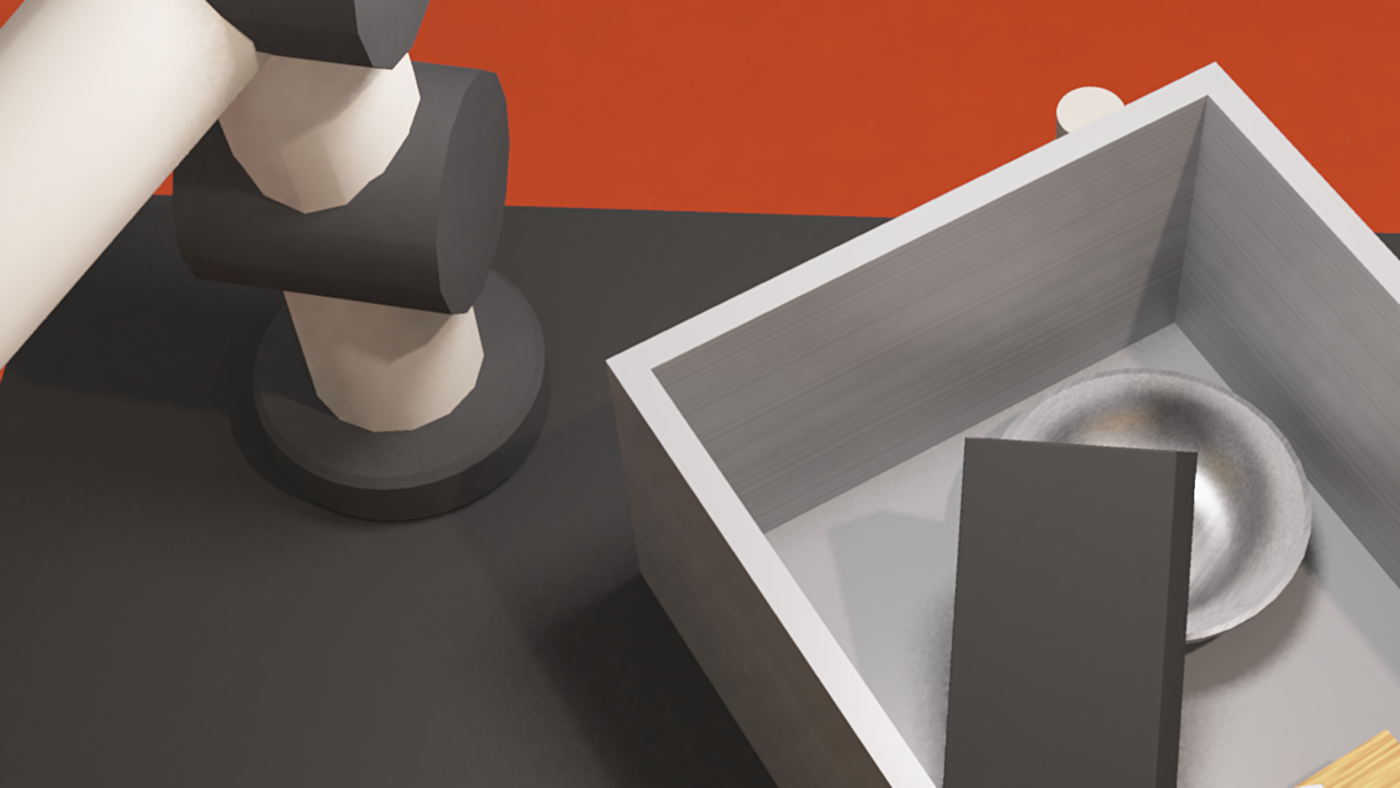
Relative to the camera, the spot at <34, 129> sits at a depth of 0.936m.
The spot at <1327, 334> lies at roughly 1.118m from the camera.
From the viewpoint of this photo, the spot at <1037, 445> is 1.062m away.
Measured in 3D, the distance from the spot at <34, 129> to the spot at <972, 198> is 0.388m.
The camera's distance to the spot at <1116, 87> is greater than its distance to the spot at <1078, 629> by 1.130m.
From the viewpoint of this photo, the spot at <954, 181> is 2.138m away.
